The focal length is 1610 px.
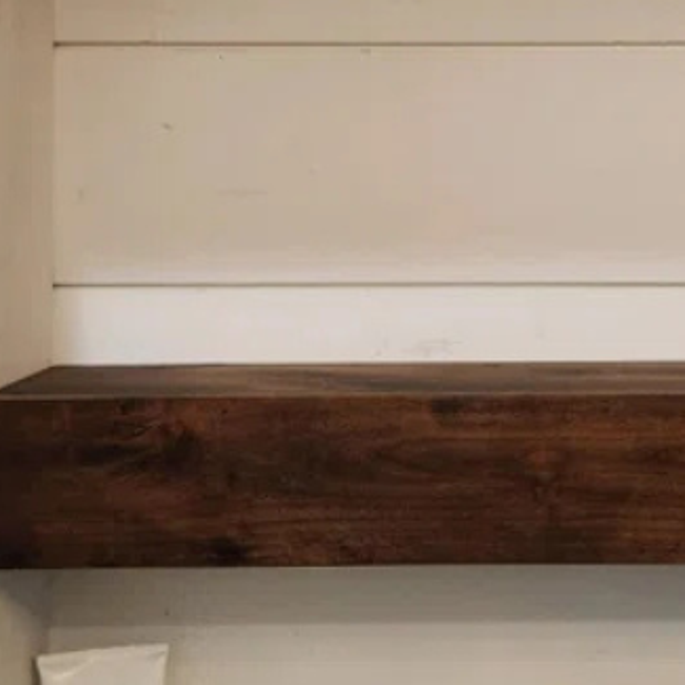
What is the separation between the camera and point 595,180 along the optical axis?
102 cm

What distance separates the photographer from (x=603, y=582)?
1.02 m

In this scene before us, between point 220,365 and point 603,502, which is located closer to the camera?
point 603,502

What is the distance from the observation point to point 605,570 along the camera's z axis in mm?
1015

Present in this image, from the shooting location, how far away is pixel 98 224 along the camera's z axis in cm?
106

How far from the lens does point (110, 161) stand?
1054 mm

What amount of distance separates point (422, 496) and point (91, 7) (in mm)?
404

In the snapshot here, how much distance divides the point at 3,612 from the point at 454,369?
30 cm

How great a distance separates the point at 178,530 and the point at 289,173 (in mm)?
267

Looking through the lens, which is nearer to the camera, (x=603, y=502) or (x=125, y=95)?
(x=603, y=502)

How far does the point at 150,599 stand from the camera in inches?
41.3

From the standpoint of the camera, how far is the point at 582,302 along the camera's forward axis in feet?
3.35

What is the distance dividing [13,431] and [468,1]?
0.39 meters

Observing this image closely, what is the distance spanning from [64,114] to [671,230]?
1.30ft

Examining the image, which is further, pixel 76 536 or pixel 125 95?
pixel 125 95

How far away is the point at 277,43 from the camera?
3.41 ft

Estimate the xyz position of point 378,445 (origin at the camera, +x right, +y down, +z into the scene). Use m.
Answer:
(0.02, 0.06, 0.87)

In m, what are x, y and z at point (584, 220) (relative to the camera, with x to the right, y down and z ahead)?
(0.16, -0.08, 1.02)

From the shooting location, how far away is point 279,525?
0.88 metres

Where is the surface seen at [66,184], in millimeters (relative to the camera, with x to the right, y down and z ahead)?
(-175, -101, 1058)

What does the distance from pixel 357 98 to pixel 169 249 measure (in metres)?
0.15
